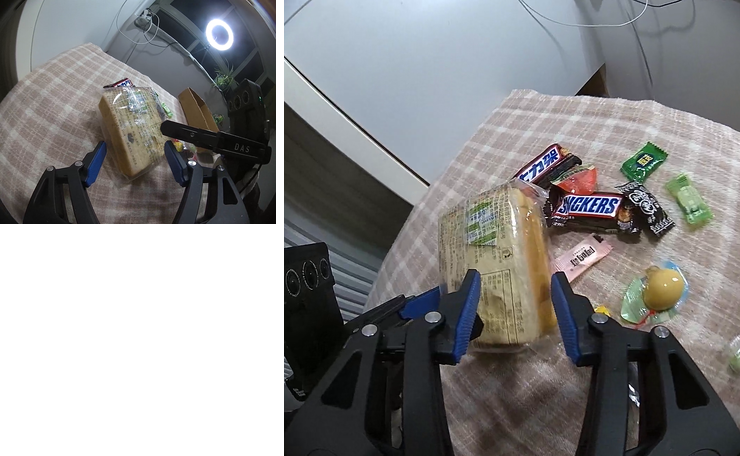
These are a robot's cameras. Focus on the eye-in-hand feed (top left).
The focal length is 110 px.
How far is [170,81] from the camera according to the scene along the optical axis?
2.410ft

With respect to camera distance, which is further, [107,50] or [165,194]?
[107,50]

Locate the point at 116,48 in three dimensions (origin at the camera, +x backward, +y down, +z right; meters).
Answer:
(-0.611, -0.449, -0.137)

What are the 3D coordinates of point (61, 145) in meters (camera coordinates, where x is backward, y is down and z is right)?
(-0.099, 0.036, -0.087)

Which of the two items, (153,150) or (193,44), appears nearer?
(153,150)

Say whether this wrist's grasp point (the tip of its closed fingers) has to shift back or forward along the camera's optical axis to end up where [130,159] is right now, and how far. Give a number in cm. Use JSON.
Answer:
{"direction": "back", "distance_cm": 2.4}

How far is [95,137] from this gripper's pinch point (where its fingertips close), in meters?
0.054

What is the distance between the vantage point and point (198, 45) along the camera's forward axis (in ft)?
3.358

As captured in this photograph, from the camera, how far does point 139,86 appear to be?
274mm

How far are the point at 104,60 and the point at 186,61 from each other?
59.9 centimetres

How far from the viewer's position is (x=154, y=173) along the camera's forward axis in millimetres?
147

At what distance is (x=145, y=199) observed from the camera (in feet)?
0.367

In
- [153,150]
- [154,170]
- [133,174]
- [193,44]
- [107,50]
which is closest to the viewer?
[133,174]

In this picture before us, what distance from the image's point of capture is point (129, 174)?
104mm

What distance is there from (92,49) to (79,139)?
264mm

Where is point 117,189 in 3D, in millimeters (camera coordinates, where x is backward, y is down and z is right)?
(-105, 91, -22)

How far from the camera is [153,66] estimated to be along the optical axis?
0.676 metres

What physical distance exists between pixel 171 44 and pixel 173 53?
64mm

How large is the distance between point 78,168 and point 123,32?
734 mm

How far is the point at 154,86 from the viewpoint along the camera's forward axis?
1.085 ft

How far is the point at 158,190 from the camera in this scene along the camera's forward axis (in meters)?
0.132

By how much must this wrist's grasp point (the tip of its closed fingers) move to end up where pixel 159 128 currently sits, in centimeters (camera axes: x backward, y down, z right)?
(-1.2, -1.6, 3.2)

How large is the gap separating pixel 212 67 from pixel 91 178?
977mm

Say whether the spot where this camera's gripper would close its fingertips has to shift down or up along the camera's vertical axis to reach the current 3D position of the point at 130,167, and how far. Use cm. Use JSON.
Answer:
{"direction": "down", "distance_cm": 2.1}

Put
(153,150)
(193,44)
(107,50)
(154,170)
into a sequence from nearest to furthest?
(153,150)
(154,170)
(107,50)
(193,44)

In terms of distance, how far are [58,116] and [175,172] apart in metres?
0.150

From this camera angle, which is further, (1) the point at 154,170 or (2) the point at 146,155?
(1) the point at 154,170
